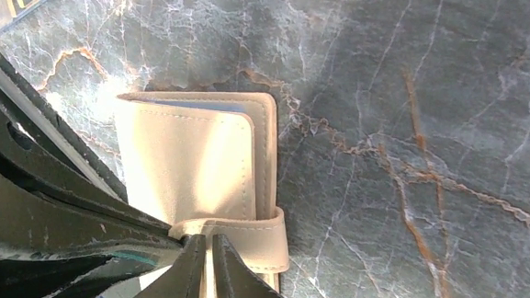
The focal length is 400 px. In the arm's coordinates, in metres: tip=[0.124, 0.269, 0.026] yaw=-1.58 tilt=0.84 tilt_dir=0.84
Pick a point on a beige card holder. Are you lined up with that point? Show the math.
Beige card holder: at (197, 137)
Spot straight below the gripper: (242, 224)
Error right in the picture ≈ -0.008 m
Error up in the picture ≈ 0.039 m
Picture right, in the arm's axes = (cos(yaw), sin(yaw)) = (cos(-1.58), sin(-1.58)) = (-0.009, -1.000)
Picture up, in the arm's axes = (-sin(yaw), cos(yaw)) = (1.000, -0.009)
Move = error right · picture right + error up · picture up = -0.008 · (-0.009, -1.000) + 0.039 · (1.000, -0.009) = (0.039, 0.008) m
Goal = tip + move = (0.124, 0.269) + (0.039, 0.008) = (0.163, 0.277) m
Length of the move = √(0.039² + 0.008²) = 0.040 m
Lined up (within 0.02 m)? 0.040 ≥ 0.02, so no
